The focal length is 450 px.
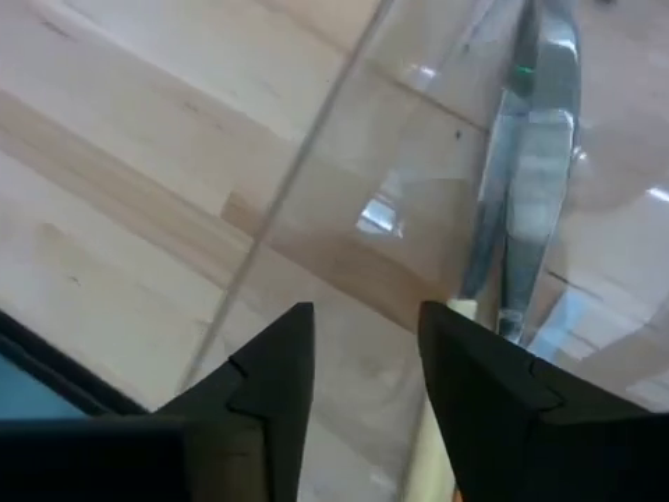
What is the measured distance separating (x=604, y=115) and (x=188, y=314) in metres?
0.188

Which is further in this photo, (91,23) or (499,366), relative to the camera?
(91,23)

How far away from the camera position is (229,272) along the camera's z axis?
200mm

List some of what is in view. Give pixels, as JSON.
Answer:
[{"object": "clear tub", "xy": [307, 209]}]

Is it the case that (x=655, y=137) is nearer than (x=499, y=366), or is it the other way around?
(x=499, y=366)

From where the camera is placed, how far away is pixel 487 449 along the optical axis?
0.073 m

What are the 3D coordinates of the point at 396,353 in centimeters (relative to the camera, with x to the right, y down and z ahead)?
(2.6, 4.3, 19.0)

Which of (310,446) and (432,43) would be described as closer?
(432,43)

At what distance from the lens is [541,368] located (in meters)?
0.072

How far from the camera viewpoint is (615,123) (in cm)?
16.6

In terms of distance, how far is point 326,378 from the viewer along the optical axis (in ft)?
0.646

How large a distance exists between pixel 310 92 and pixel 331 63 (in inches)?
0.56

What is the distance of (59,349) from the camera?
22.0cm

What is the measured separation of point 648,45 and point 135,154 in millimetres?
208

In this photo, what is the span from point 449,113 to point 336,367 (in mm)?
114

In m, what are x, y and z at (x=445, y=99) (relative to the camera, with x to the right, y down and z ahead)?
(0.043, -0.059, 0.176)

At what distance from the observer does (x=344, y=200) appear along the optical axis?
18.7cm

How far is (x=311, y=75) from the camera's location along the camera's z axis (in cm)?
18.4
